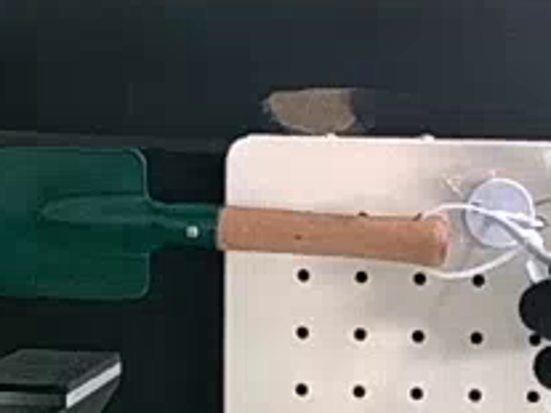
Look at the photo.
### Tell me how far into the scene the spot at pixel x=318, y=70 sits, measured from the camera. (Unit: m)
0.330 metres

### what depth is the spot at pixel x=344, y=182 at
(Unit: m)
0.284 metres

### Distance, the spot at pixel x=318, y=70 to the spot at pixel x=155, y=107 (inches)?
3.9 inches

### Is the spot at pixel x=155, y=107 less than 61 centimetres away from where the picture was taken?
Yes

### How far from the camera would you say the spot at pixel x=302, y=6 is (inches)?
13.0 inches

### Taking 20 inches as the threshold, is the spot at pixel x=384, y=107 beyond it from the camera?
No

